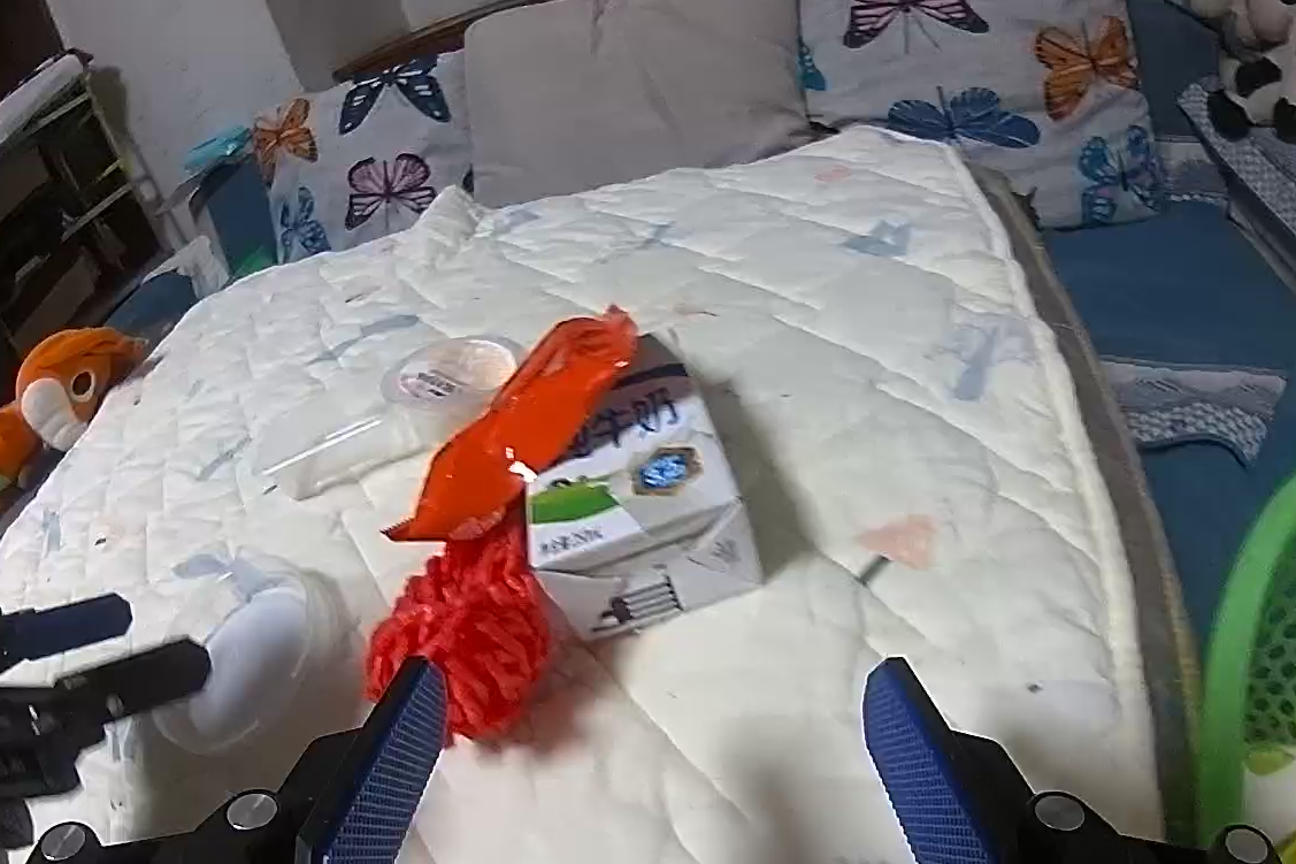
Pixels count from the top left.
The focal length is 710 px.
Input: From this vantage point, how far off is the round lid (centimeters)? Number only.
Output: 26.3
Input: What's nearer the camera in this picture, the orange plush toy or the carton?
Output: carton
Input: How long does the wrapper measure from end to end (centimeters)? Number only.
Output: 10.6
